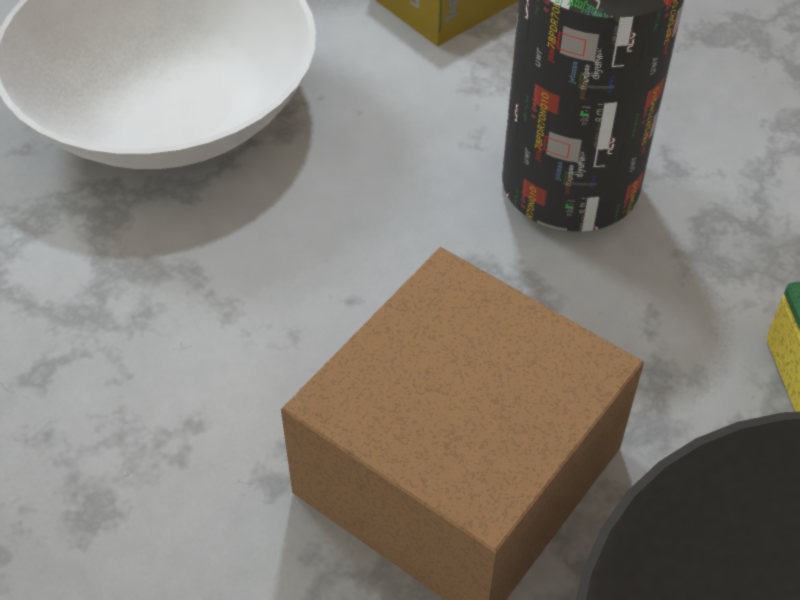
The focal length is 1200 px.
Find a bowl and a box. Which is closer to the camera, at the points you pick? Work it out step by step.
Bowl: pixel (152, 74), depth ≈ 60.7 cm
Box: pixel (459, 428), depth ≈ 41.0 cm
Comparison: 41.0 < 60.7
Closer to the camera: box
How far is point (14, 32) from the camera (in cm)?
57.3
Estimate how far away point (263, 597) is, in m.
0.436
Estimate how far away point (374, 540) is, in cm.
44.0
